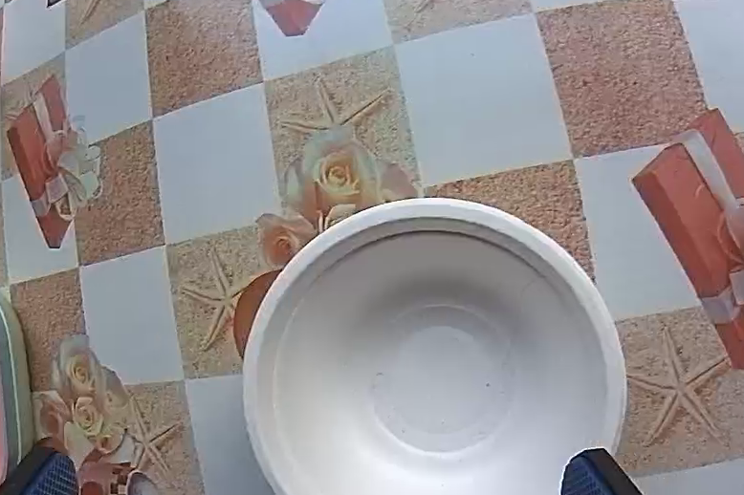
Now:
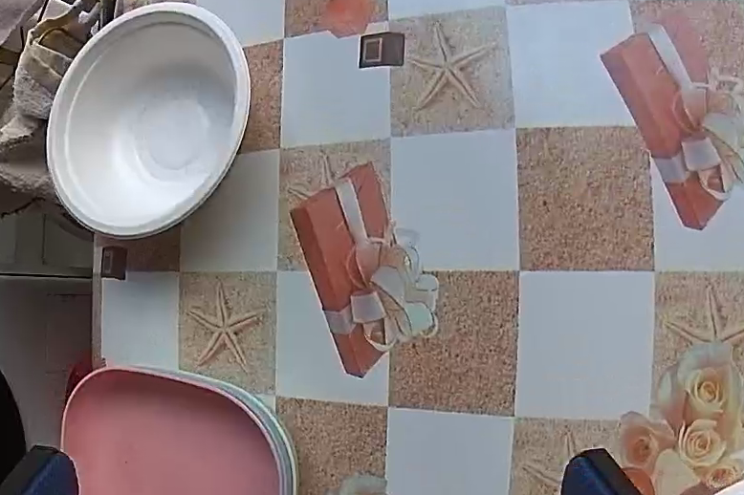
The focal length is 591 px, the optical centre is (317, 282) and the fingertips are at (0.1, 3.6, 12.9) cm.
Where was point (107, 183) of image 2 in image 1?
out of view
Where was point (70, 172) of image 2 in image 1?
out of view
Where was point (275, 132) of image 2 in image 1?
out of view
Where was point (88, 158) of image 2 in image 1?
out of view
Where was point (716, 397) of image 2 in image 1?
[348, 179]
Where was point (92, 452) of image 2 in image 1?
out of view
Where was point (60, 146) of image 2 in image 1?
out of view
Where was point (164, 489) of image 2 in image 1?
out of view
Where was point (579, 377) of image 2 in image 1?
[213, 194]
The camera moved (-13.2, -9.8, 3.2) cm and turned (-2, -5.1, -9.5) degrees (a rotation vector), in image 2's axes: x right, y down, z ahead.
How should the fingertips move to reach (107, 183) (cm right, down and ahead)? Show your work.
Same point in image 1: out of view, so can't triangulate
Depth ≈ 32.3 cm
Right of the camera ≈ -12.1 cm
Down from the camera ≈ -5.7 cm
From the fingertips = (right, down, depth) − fingertips = (-12.1, -5.7, 32.3) − (0.1, 3.6, 12.9) = (-12.2, -9.3, 19.4) cm
Would the fingertips close on that exact spot? no
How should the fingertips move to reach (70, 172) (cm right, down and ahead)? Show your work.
Same point in image 1: out of view, so can't triangulate
Depth ≈ 31.2 cm
Right of the camera ≈ -14.1 cm
Down from the camera ≈ -6.3 cm
From the fingertips = (right, down, depth) − fingertips = (-14.1, -6.3, 31.2) − (0.1, 3.6, 12.9) = (-14.2, -9.9, 18.3) cm
Would the fingertips close on that exact spot? no
